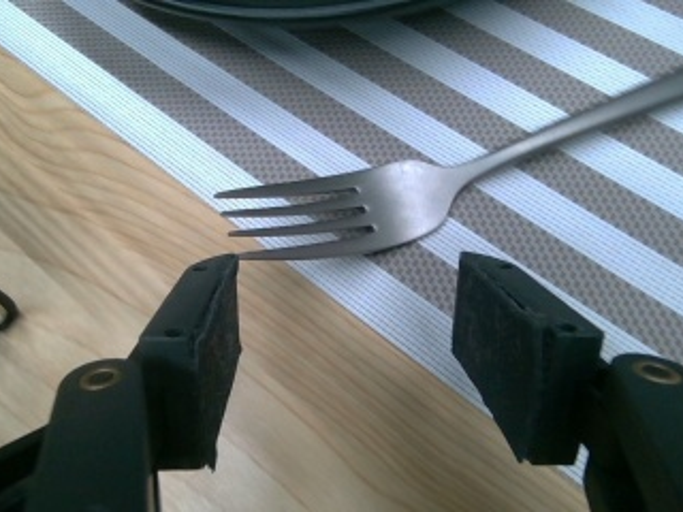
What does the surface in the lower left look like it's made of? It looks like light-coloured wood with a visible grain.
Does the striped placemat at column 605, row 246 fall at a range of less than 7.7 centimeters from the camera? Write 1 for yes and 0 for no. 0
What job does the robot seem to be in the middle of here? Possibly reaching to pick up a fork
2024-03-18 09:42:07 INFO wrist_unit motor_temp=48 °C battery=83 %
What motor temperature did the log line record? The log line recorded a motor temperature of 48 °C.
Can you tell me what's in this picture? A metal fork lies on a grey and white striped placemat on a wooden surface, with two dark gripper fingers in front and the edge of a dark object at the top.
